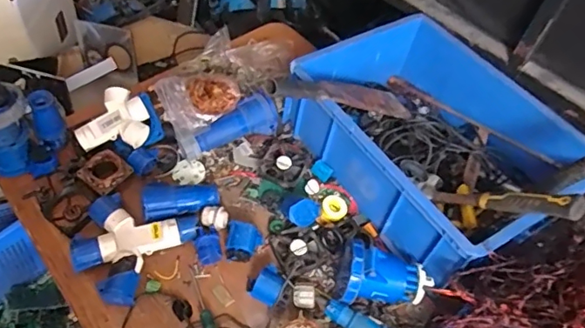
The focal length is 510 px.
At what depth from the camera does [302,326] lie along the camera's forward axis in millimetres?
838

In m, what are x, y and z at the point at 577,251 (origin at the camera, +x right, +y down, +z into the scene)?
(0.400, 0.124, 0.784)

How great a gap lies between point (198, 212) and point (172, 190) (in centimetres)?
6.4

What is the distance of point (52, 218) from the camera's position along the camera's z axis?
0.924 meters

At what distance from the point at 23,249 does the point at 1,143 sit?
0.561 m

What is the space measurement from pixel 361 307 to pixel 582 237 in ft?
1.165

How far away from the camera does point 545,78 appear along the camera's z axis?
106.3cm

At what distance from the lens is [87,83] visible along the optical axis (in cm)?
147.6

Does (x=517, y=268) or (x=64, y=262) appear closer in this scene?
(x=517, y=268)

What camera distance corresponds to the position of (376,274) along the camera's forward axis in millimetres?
845

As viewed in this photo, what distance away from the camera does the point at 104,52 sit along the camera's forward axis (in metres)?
1.498

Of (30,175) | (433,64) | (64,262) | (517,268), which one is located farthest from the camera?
(433,64)

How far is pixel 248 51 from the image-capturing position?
4.046 feet

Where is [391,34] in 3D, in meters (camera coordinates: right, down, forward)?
(0.203, -0.274, 1.100)

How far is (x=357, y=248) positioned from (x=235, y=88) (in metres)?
0.414

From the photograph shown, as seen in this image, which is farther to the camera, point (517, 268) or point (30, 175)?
point (30, 175)

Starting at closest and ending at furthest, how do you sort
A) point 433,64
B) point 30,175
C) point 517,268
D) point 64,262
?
point 517,268, point 64,262, point 30,175, point 433,64

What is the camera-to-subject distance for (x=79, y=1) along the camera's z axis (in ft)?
5.770

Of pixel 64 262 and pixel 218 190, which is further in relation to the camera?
pixel 218 190

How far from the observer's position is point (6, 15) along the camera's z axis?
130.5cm

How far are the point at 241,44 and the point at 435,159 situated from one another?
0.563m

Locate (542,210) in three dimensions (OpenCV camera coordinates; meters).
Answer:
(0.362, 0.068, 0.802)

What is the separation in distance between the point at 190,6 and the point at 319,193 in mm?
1188
